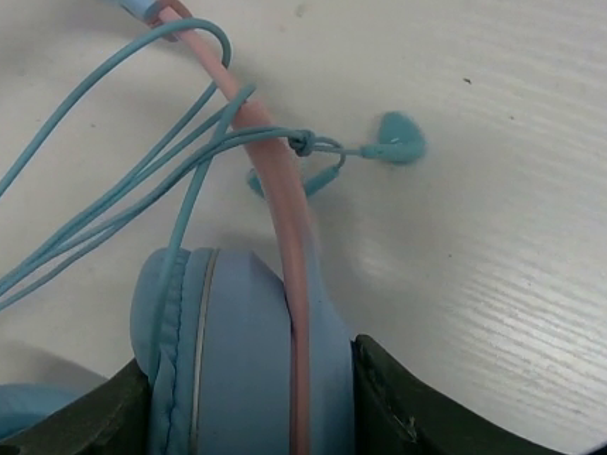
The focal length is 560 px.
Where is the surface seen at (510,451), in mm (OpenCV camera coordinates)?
(27, 29, 73)

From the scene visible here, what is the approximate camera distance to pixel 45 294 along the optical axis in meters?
0.210

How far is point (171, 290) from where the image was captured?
0.114 metres

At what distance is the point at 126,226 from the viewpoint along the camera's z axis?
0.669ft

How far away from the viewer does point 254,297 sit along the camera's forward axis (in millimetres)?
115

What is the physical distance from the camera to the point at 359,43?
19.0 cm

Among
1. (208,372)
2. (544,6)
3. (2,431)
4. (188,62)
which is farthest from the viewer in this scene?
(188,62)

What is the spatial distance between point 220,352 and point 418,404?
3.8 cm

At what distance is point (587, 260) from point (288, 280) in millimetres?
106

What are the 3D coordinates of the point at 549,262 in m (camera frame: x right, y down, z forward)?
(0.076, 0.011, 0.177)

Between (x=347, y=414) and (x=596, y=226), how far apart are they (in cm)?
10.7

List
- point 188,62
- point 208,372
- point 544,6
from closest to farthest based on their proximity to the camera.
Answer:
point 208,372
point 544,6
point 188,62

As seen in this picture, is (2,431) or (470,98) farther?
(470,98)

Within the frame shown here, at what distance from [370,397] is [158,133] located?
134 millimetres

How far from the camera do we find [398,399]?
0.097 meters

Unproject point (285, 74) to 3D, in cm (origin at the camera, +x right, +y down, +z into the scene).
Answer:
(-0.6, -5.3, 19.5)

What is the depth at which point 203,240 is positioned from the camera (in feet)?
0.649

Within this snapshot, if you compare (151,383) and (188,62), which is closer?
(151,383)

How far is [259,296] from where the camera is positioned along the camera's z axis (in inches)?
4.56

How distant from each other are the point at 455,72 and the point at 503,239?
56mm

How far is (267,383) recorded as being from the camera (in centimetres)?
10.7

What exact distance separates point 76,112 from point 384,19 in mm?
118
